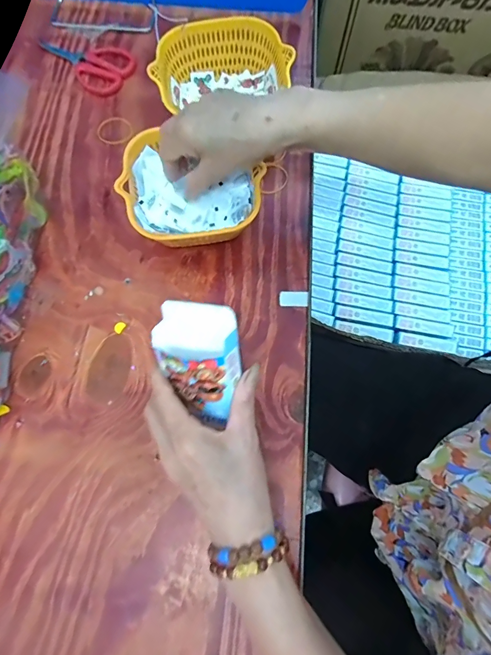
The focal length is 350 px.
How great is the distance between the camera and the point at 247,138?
30.5 centimetres

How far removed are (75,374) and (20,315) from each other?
95mm

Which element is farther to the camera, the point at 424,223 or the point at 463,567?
the point at 424,223

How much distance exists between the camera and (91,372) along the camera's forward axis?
0.38m

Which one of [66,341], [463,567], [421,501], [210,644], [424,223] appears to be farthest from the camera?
[424,223]

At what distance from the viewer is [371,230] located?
1.973 ft

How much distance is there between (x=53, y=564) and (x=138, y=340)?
0.724 feet

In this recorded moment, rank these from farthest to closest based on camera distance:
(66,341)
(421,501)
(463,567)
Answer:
(66,341), (421,501), (463,567)

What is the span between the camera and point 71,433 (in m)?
0.36

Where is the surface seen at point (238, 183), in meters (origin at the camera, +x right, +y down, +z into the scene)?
(-0.008, -0.156, 0.382)

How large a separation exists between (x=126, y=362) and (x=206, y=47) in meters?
0.40

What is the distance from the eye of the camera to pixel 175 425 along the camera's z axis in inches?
10.46

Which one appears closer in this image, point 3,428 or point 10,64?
point 3,428

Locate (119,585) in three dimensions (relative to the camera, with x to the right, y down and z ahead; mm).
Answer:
(-114, 233, 320)

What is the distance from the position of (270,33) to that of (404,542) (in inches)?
22.64

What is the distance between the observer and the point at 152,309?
15.47 inches

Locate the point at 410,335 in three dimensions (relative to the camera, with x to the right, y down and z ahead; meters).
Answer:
(0.258, 0.013, 0.554)

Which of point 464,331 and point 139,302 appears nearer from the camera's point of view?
point 139,302

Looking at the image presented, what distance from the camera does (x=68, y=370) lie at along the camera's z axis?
1.236 ft

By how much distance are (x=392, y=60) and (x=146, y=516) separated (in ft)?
2.65

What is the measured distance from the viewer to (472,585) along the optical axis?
22.7 cm

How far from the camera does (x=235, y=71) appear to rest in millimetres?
468

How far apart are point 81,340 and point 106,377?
51 mm
